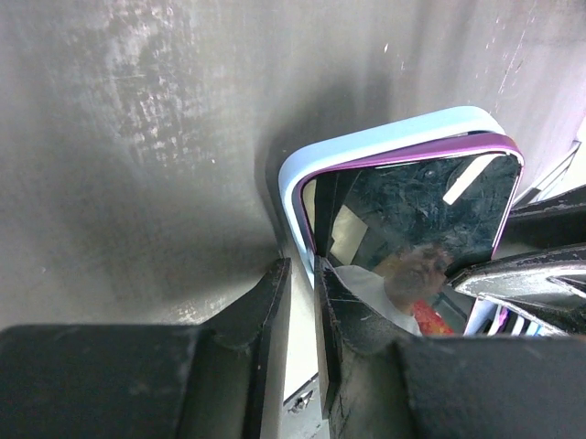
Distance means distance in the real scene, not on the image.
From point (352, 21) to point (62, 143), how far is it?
9.4cm

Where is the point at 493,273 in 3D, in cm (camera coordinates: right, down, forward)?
(8.0, 2.2, 14.5)

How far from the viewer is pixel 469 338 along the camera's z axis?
34 mm

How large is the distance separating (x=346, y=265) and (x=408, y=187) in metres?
0.046

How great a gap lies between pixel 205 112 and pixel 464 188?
85mm

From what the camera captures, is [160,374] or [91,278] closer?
[160,374]

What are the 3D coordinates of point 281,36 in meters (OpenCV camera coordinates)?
(-0.005, -0.052, 0.101)

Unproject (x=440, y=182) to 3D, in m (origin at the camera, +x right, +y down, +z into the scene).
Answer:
(0.046, -0.012, 0.115)

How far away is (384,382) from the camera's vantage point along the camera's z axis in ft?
0.123

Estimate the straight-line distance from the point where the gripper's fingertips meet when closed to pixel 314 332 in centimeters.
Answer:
6.9

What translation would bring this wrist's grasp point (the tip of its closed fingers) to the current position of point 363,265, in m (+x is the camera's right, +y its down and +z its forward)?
(0.026, 0.000, 0.000)

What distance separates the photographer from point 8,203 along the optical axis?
7.3cm

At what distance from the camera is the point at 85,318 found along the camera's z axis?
0.317ft

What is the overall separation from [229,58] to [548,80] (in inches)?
13.11

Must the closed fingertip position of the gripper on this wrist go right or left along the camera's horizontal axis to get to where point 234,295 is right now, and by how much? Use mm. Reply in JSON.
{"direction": "left", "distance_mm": 25}

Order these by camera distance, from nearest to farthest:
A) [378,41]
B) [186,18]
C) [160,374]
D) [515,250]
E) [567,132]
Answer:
1. [160,374]
2. [186,18]
3. [378,41]
4. [515,250]
5. [567,132]

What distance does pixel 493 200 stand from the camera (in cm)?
12.2

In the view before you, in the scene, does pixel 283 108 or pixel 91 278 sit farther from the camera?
pixel 283 108

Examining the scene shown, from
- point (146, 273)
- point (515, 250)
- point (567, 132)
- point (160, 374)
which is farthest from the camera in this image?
point (567, 132)

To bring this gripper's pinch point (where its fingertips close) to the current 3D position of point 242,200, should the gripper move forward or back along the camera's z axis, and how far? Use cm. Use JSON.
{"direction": "back", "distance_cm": 3.1}

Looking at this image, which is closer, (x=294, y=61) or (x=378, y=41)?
(x=294, y=61)

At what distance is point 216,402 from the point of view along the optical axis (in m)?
0.045

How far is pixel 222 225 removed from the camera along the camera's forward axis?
0.385 ft

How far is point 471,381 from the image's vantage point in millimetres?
31

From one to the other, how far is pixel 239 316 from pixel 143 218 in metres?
0.038

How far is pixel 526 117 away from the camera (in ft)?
1.028

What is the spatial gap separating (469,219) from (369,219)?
36 mm
